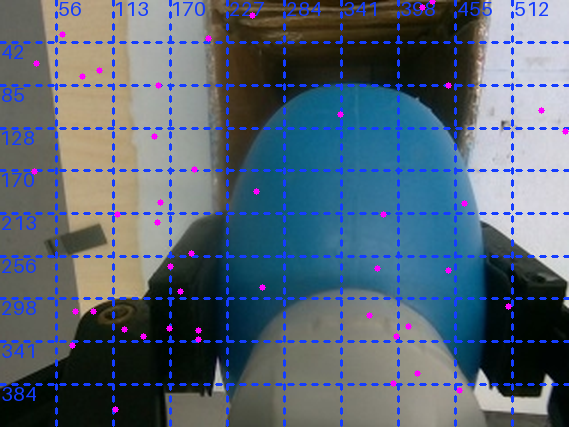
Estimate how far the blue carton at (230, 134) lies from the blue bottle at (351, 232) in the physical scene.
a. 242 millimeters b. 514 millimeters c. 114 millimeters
c
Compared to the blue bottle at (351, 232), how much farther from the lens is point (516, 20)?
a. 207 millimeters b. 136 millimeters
a
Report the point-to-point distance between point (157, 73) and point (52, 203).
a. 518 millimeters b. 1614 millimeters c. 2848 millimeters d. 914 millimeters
d
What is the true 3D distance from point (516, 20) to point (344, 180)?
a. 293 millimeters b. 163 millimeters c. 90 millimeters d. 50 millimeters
a
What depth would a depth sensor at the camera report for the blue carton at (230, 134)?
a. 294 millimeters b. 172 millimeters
b
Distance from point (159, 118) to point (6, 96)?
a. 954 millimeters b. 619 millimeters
a
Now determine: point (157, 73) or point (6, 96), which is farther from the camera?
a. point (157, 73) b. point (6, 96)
b
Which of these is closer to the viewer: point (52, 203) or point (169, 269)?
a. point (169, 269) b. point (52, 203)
a
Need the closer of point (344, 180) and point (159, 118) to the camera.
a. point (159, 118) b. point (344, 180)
b
